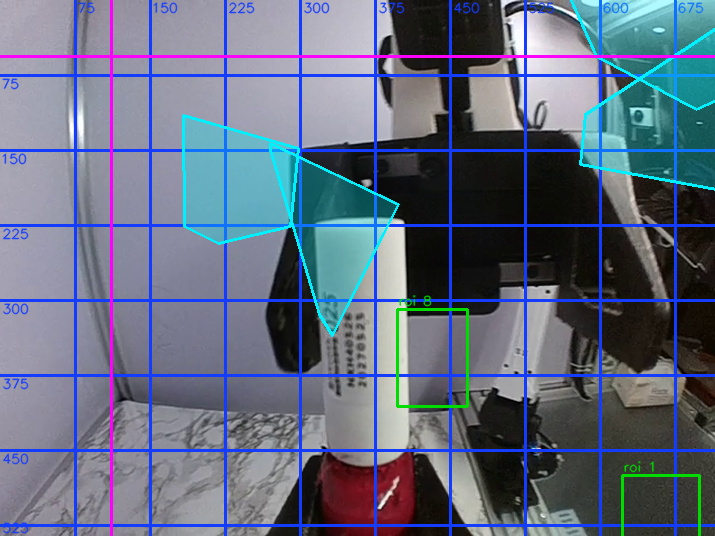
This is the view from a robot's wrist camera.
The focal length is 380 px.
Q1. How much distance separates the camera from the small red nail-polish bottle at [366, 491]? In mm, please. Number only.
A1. 62

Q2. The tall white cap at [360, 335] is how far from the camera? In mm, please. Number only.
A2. 60

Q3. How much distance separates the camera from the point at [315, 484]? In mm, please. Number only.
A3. 70

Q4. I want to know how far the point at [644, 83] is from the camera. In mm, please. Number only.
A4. 509

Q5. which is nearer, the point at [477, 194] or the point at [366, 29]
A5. point at [477, 194]

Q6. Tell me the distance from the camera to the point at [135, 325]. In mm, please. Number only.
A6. 690

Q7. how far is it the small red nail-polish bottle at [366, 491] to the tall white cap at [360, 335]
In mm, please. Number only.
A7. 31

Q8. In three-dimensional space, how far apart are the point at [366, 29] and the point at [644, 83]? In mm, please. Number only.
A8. 523

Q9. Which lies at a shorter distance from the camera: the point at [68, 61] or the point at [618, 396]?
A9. point at [68, 61]

